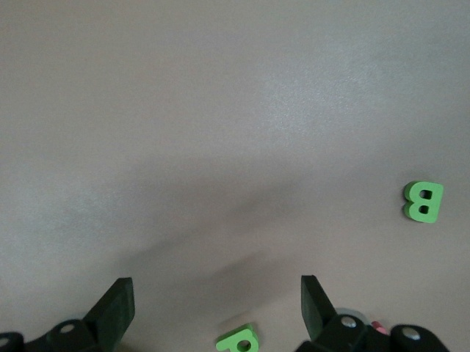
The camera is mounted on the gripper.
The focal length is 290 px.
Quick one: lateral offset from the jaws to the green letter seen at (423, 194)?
0.159 metres to the right

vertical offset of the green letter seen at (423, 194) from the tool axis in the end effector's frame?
0.039 metres up

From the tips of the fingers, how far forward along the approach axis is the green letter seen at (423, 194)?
0.062 metres

